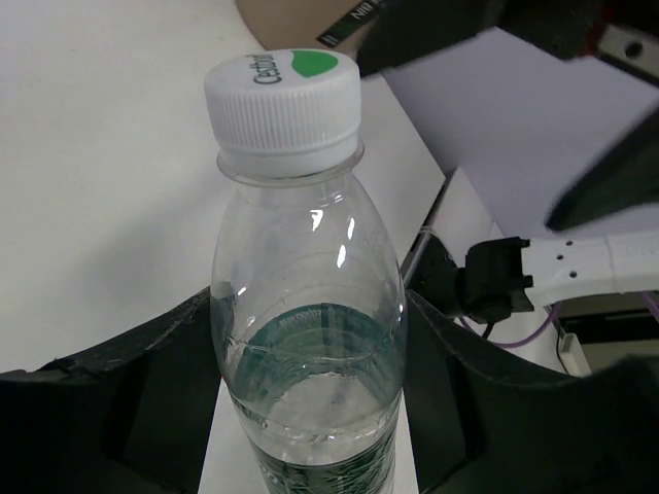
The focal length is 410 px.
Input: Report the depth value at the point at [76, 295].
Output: Depth: 27.6 cm.
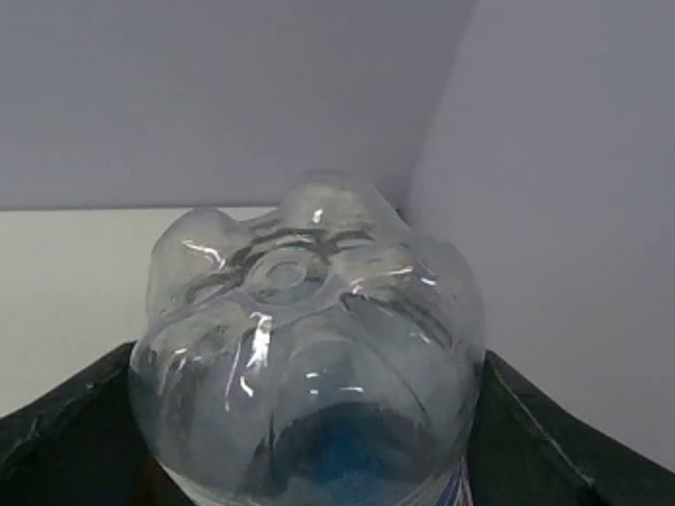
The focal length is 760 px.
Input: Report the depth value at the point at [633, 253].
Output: Depth: 41.2 cm.
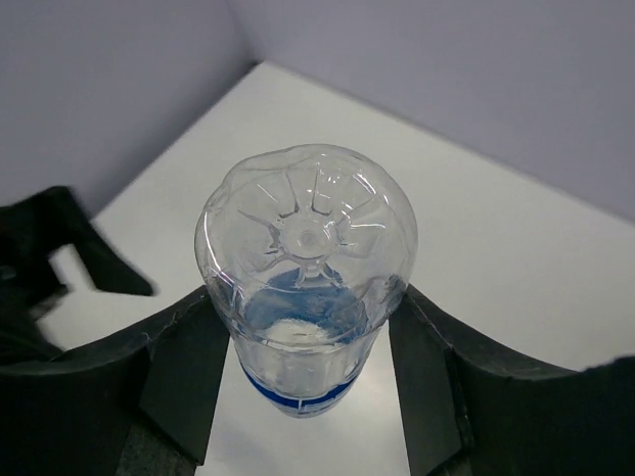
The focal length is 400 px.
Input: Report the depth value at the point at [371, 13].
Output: Depth: 55.7 cm.
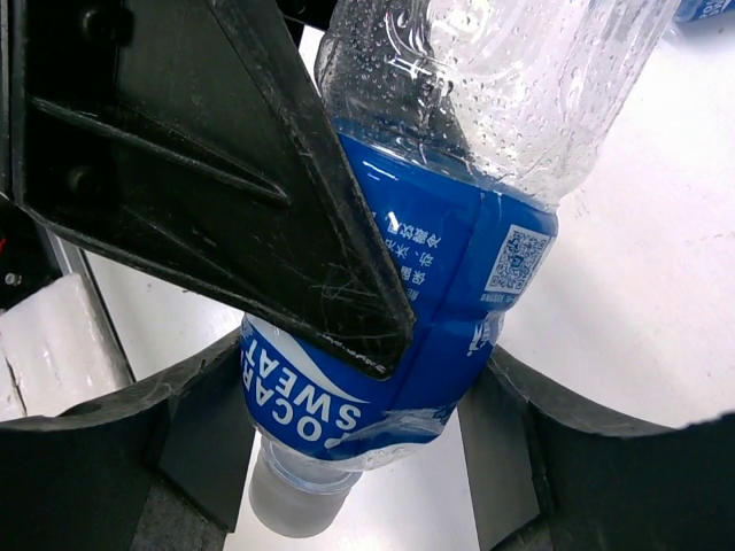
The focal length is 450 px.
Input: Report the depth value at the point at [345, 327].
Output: Depth: 8.6 cm.
